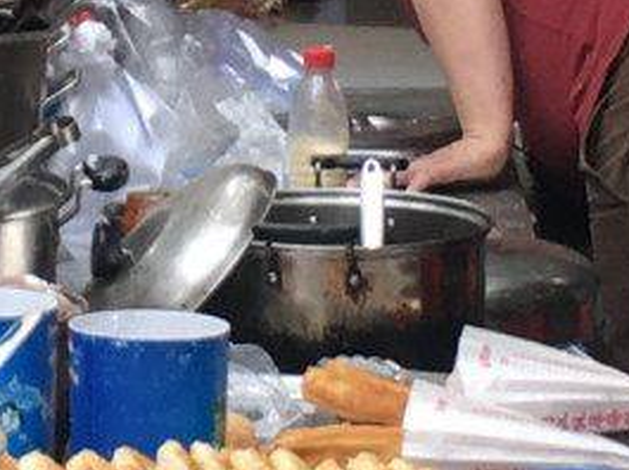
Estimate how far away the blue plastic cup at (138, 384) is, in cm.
256.6
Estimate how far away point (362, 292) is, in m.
2.94
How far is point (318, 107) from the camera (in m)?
3.92
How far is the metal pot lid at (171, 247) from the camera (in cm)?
288.7
